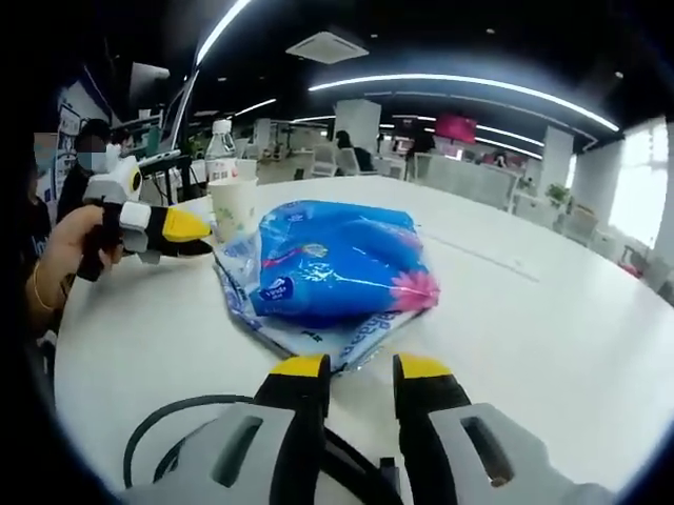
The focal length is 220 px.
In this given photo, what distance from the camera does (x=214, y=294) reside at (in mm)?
187

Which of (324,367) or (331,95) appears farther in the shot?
(331,95)

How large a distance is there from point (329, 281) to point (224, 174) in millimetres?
277

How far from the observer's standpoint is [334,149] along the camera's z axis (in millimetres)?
2867

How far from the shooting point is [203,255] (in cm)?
24.9

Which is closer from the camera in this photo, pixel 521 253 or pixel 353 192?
pixel 521 253

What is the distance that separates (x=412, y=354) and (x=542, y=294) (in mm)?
246

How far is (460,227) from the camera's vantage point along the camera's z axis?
1.491ft

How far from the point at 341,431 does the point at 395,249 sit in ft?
0.411

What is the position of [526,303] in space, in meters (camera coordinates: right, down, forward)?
(0.215, 0.060, 0.218)

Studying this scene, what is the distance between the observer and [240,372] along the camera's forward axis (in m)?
0.121

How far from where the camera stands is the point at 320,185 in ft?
2.289

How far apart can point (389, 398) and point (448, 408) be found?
7.2 centimetres

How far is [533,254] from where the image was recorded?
1.229ft

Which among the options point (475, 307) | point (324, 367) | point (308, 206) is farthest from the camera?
point (475, 307)

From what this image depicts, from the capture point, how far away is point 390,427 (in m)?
0.101

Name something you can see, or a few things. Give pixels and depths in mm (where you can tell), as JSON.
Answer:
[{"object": "white counter", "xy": [548, 326]}, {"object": "blue tissue pack", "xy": [332, 275], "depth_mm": 143}]

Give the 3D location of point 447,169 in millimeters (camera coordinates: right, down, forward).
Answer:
(507, -485, 1112)
